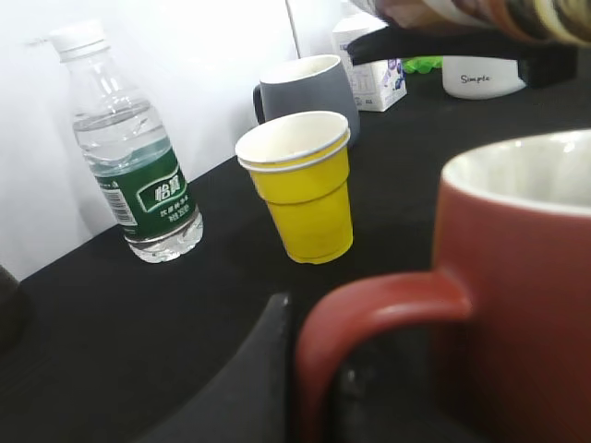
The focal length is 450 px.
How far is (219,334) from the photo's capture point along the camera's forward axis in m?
0.26

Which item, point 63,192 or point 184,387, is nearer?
point 184,387

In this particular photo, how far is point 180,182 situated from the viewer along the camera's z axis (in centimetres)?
33.8

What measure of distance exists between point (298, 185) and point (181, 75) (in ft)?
0.80

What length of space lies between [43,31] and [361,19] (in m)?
0.31

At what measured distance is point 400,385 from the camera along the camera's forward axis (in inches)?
2.83

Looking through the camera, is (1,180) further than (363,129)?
No

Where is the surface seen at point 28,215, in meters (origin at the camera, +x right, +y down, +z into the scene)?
(-0.216, 0.008, 0.370)

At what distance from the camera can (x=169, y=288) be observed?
31.2 centimetres

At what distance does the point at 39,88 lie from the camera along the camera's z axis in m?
0.36

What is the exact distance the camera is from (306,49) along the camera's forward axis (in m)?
0.56

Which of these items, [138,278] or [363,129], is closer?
[138,278]

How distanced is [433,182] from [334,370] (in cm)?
29.0

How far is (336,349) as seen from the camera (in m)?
0.08

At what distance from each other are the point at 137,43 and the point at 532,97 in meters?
0.37

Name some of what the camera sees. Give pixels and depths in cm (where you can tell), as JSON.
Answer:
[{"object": "grey mug", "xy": [309, 92], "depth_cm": 40.9}, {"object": "yellow paper cup", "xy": [300, 185], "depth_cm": 26.6}, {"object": "water bottle", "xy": [130, 157]}]

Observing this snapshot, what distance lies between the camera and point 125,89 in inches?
12.20

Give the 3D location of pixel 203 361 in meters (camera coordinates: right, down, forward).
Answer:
(-0.049, 0.084, 0.245)
